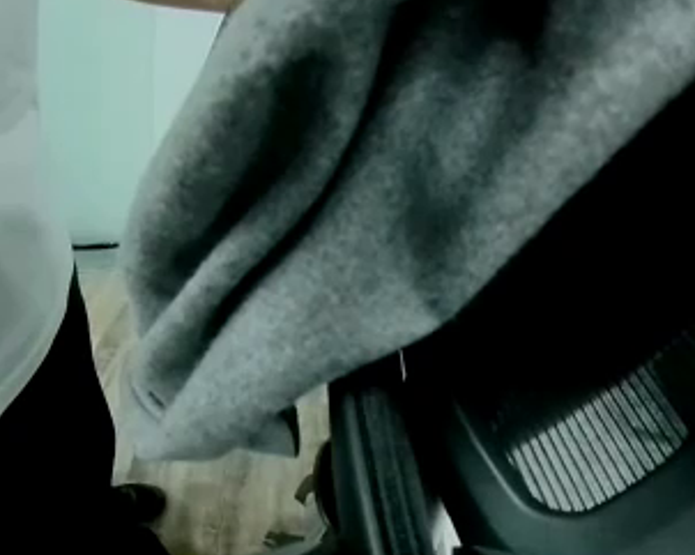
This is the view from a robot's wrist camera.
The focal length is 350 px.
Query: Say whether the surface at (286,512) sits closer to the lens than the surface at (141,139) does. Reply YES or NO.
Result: YES.
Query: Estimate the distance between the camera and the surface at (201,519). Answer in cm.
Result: Approximately 91.7 centimetres.
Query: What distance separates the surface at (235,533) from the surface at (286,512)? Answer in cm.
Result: Approximately 17.8 centimetres.
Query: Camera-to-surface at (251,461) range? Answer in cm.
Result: Approximately 109.6 centimetres.
